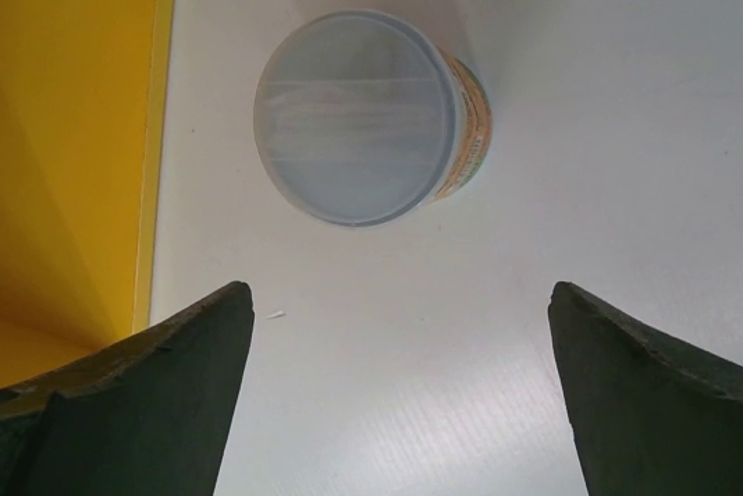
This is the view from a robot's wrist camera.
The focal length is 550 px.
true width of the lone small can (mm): 74
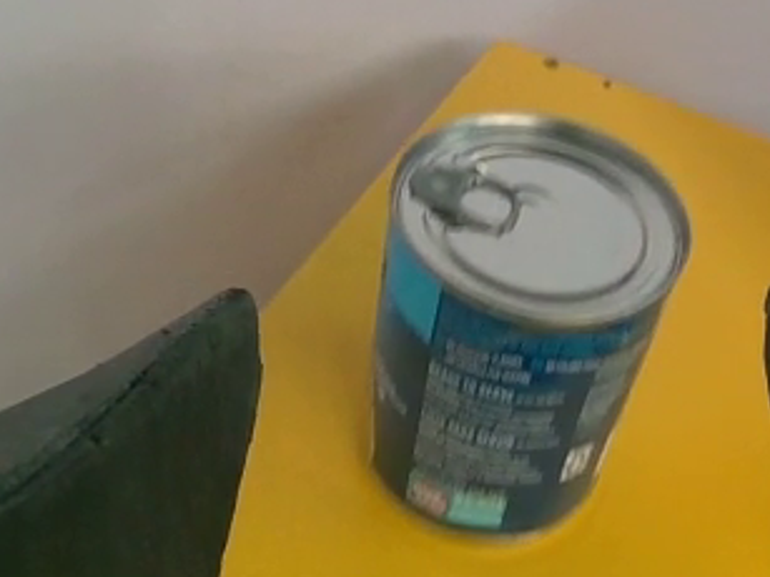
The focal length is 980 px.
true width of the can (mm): 77
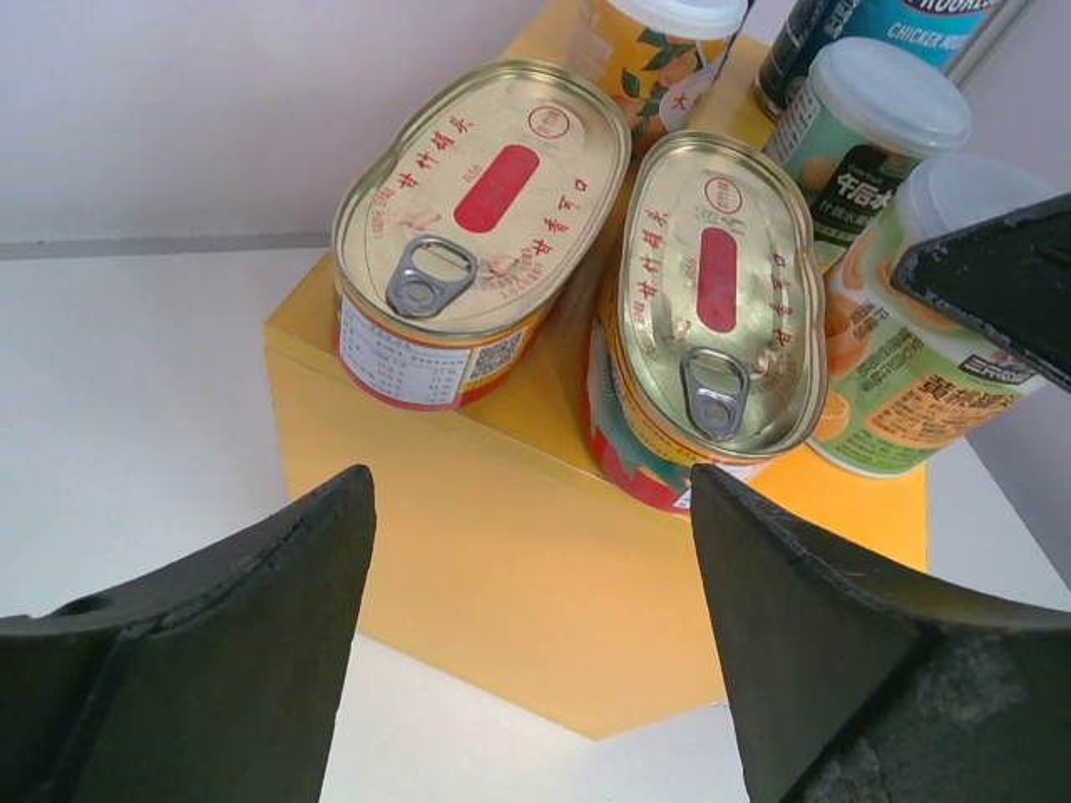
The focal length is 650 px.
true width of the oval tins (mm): 68
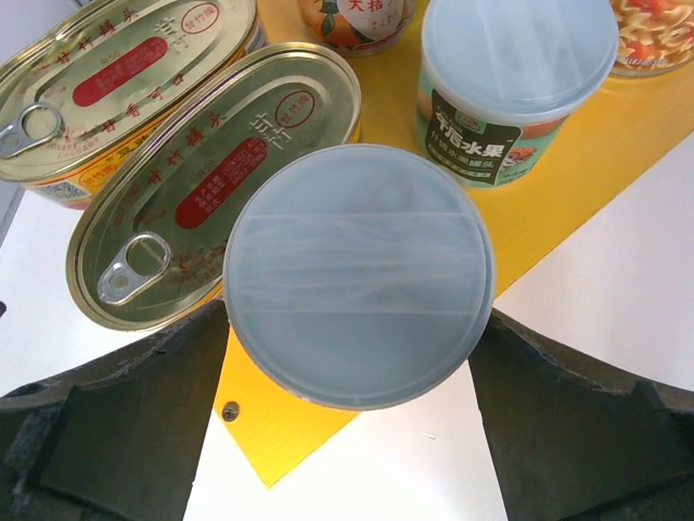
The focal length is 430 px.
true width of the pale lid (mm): 75
